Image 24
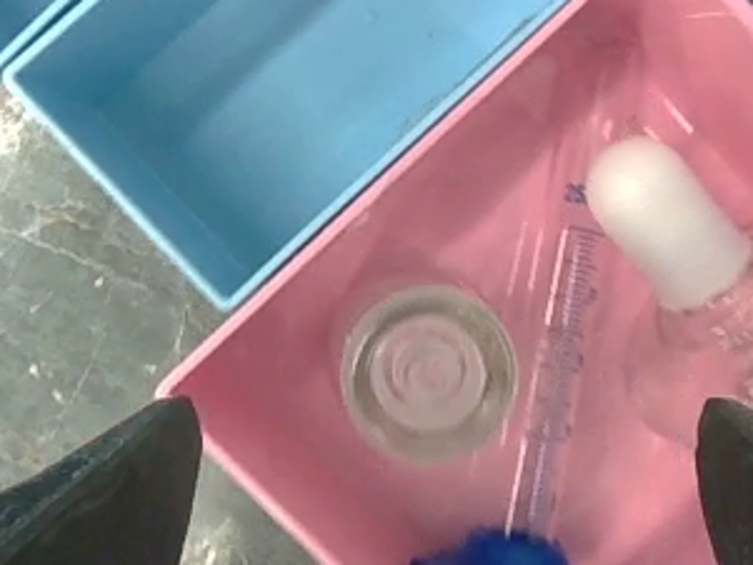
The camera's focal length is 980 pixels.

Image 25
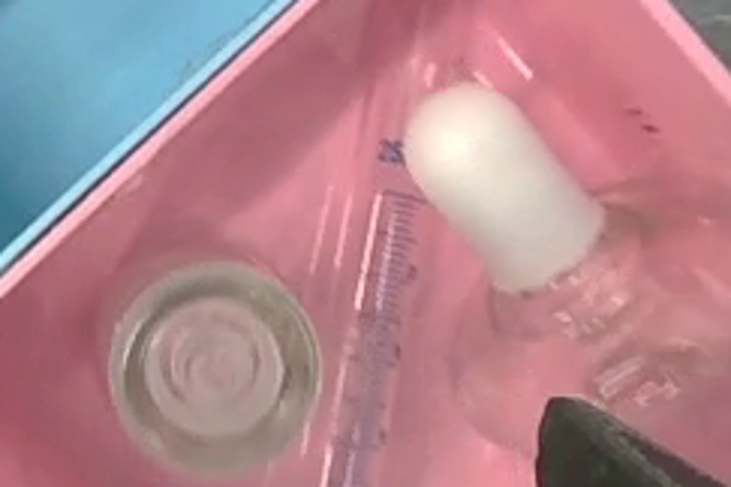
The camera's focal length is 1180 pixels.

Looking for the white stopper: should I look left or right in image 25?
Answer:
right
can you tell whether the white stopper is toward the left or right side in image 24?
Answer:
right
